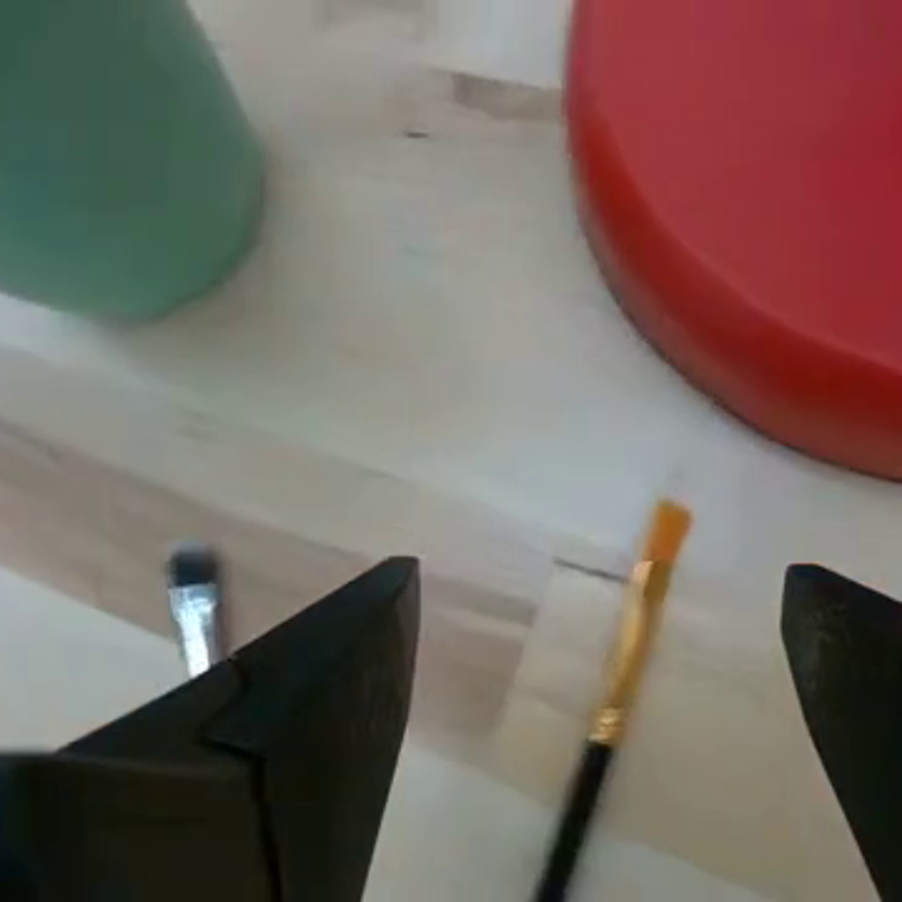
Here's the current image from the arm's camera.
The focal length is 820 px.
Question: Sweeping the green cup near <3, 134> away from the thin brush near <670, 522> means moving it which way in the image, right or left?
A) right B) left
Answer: B

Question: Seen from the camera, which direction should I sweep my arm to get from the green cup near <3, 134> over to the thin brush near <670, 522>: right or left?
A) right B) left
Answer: A

